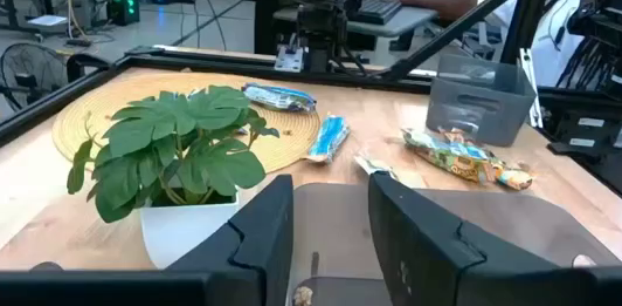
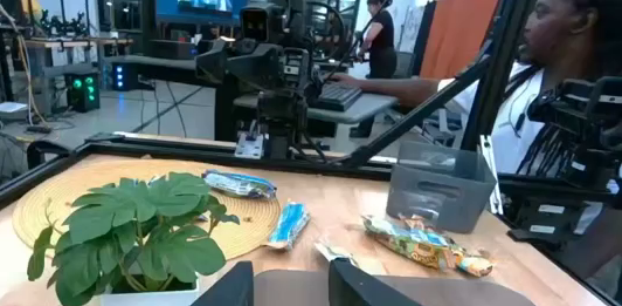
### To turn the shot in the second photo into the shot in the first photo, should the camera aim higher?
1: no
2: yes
1

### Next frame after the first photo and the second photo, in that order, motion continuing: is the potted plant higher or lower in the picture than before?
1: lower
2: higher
1

